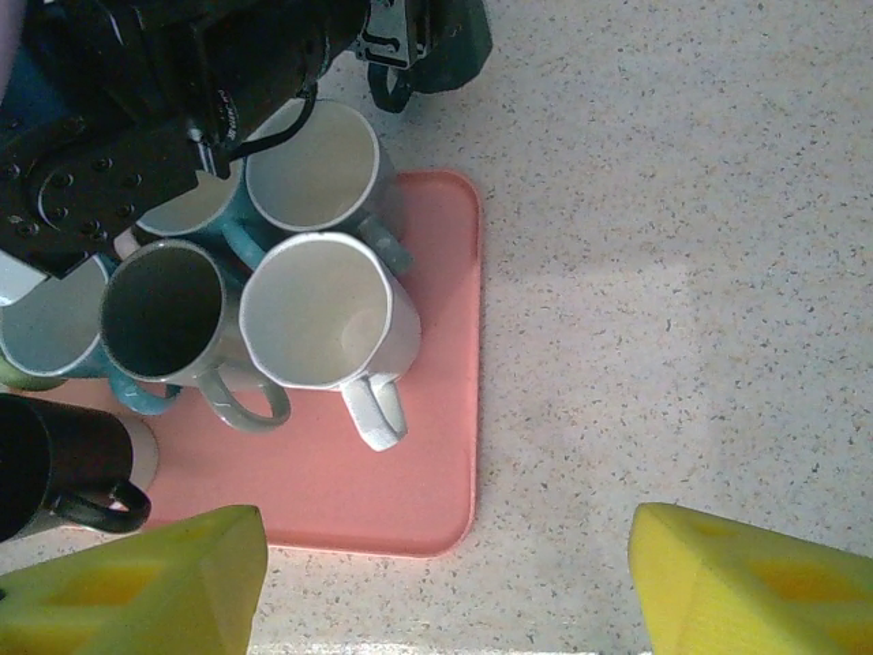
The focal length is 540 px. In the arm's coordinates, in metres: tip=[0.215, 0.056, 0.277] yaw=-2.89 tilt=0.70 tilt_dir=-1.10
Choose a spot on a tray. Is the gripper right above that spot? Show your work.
Tray: pixel (437, 450)
Where the gripper would land: (520, 471)
Gap right in the picture ≈ -0.055 m
Gap up in the picture ≈ 0.014 m
Picture right, in the arm's axes = (cos(yaw), sin(yaw)) = (cos(-2.89), sin(-2.89)) = (-0.969, -0.249)
Picture up, in the arm's axes = (-sin(yaw), cos(yaw)) = (0.249, -0.969)
Move = gap right × picture right + gap up × picture up = -0.055 × (-0.969, -0.249) + 0.014 × (0.249, -0.969) = (0.057, 0.000) m
Target = tip + move = (0.215, 0.056) + (0.057, 0.000) = (0.272, 0.056) m
Distance to move = √(0.057² + 0.000²) = 0.057 m
Lined up (within 0.02 m)? 0.057 ≥ 0.02, so no
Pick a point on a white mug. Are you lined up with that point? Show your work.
White mug: pixel (328, 307)
Where the gripper would land: (520, 471)
Gap right in the picture ≈ -0.116 m
Gap up in the picture ≈ 0.105 m
Picture right, in the arm's axes = (cos(yaw), sin(yaw)) = (cos(-2.89), sin(-2.89)) = (-0.969, -0.249)
Picture up, in the arm's axes = (-sin(yaw), cos(yaw)) = (0.249, -0.969)
Move = gap right × picture right + gap up × picture up = -0.116 × (-0.969, -0.249) + 0.105 × (0.249, -0.969) = (0.139, -0.073) m
Target = tip + move = (0.215, 0.056) + (0.139, -0.073) = (0.354, -0.017) m
Distance to move = √(0.139² + (-0.073)²) = 0.157 m
Lined up (within 0.02 m)? 0.157 ≥ 0.02, so no
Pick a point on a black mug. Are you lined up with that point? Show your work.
Black mug: pixel (55, 471)
Where the gripper would land: (520, 471)
Gap right in the picture ≈ -0.257 m
Gap up in the picture ≈ 0.004 m
Picture right, in the arm's axes = (cos(yaw), sin(yaw)) = (cos(-2.89), sin(-2.89)) = (-0.969, -0.249)
Picture up, in the arm's axes = (-sin(yaw), cos(yaw)) = (0.249, -0.969)
Move = gap right × picture right + gap up × picture up = -0.257 × (-0.969, -0.249) + 0.004 × (0.249, -0.969) = (0.250, 0.060) m
Target = tip + move = (0.215, 0.056) + (0.250, 0.060) = (0.465, 0.116) m
Distance to move = √(0.250² + 0.060²) = 0.257 m
Lined up (within 0.02 m)? 0.257 ≥ 0.02, so no
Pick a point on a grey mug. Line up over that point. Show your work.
Grey mug: pixel (164, 307)
Where the gripper would land: (520, 471)
Gap right in the picture ≈ -0.209 m
Gap up in the picture ≈ 0.101 m
Picture right, in the arm's axes = (cos(yaw), sin(yaw)) = (cos(-2.89), sin(-2.89)) = (-0.969, -0.249)
Picture up, in the arm's axes = (-sin(yaw), cos(yaw)) = (0.249, -0.969)
Move = gap right × picture right + gap up × picture up = -0.209 × (-0.969, -0.249) + 0.101 × (0.249, -0.969) = (0.228, -0.046) m
Target = tip + move = (0.215, 0.056) + (0.228, -0.046) = (0.443, 0.010) m
Distance to move = √(0.228² + (-0.046)²) = 0.233 m
Lined up to begin with (within 0.02 m)? 0.233 ≥ 0.02, so no
